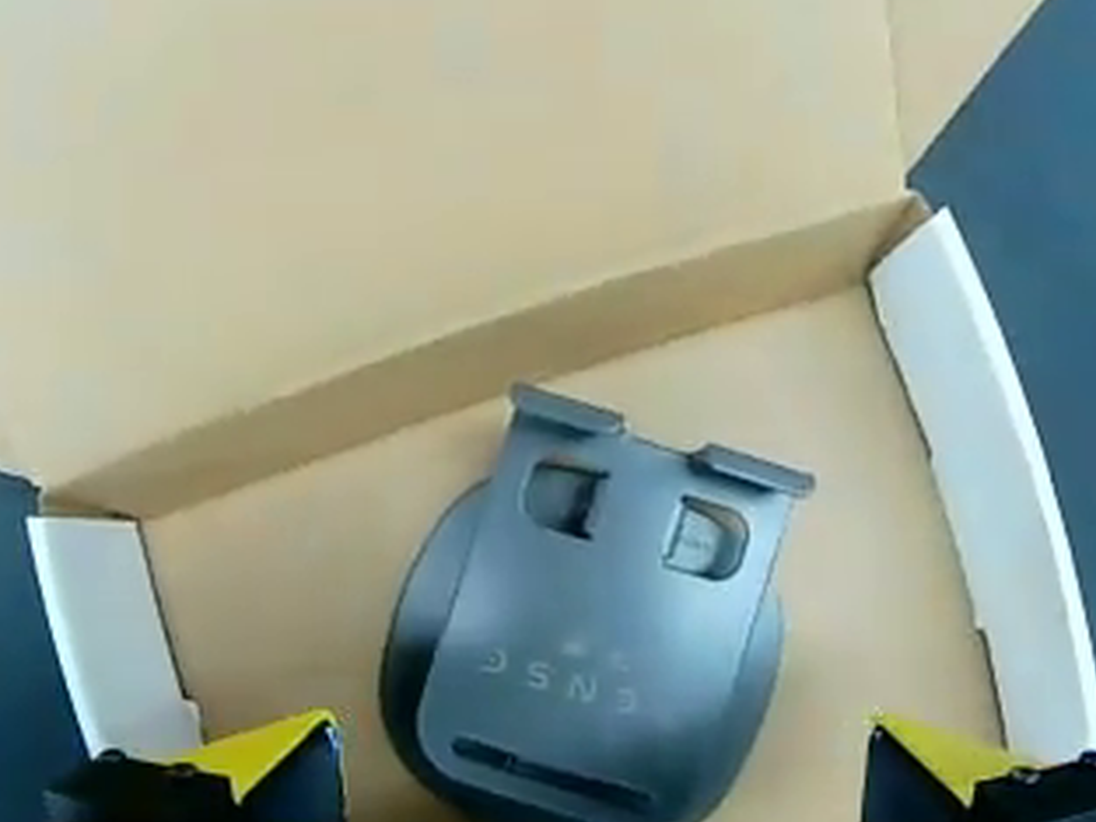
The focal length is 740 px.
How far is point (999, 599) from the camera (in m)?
0.142
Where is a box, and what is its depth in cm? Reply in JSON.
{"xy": [989, 466], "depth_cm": 13.3}
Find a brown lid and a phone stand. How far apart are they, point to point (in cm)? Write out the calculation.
Brown lid: at (362, 33), depth: about 9.0 cm
Phone stand: at (586, 641), depth: about 13.4 cm
Offset across the image: about 10.1 cm
Depth offset = 13.4 - 9.0 = 4.4 cm
Straight-line distance = sqrt(offset across the image^2 + depth offset^2) = sqrt(10.1^2 + 4.4^2) = 11.0 cm
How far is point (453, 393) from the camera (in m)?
0.148
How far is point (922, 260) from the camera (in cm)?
13.2
